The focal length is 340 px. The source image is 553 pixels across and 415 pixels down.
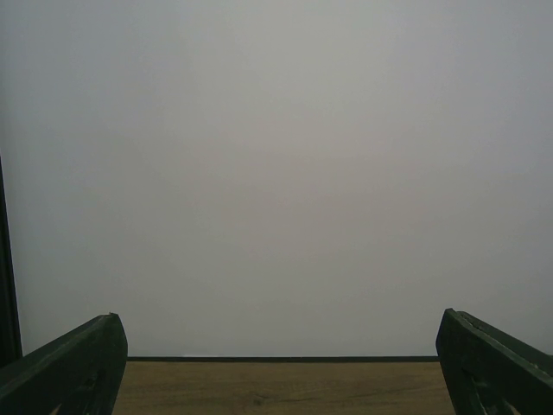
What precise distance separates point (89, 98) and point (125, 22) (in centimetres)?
12.7

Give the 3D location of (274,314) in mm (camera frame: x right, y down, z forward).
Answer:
(-11, 200, 651)

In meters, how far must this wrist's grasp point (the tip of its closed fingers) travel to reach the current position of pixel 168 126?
0.507

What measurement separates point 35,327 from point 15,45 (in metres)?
0.463

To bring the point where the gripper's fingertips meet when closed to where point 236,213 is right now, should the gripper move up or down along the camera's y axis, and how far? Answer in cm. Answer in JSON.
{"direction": "up", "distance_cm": 3.0}

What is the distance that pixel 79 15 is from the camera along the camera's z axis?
1.593ft

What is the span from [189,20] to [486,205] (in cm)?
62.2

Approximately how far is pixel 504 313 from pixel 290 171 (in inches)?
22.55

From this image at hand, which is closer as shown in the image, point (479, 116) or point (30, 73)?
point (30, 73)

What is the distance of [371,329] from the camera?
69.2cm

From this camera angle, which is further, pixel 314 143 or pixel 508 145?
pixel 508 145

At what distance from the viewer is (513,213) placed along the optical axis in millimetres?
668

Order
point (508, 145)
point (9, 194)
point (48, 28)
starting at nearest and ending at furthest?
point (48, 28) → point (9, 194) → point (508, 145)

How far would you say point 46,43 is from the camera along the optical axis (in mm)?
488

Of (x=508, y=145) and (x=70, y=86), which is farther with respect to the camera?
(x=508, y=145)

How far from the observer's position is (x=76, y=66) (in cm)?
50.0

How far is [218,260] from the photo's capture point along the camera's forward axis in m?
0.608

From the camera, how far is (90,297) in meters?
0.595

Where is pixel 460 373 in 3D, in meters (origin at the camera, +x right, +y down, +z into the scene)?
(0.045, 0.041, 0.084)

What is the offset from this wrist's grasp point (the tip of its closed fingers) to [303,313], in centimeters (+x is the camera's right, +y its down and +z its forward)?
(4.6, 16.6, 56.4)

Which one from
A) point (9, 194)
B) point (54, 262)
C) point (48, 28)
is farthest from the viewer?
point (54, 262)

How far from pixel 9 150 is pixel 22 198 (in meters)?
0.076

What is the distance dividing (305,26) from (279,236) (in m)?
0.349

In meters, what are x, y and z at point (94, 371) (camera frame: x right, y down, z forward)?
(-0.044, 0.038, 0.080)

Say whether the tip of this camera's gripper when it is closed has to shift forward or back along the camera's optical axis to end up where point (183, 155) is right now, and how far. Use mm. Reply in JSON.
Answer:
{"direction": "forward", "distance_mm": 458}

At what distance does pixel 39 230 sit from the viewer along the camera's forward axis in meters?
0.553

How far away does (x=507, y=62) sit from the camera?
58.7 centimetres
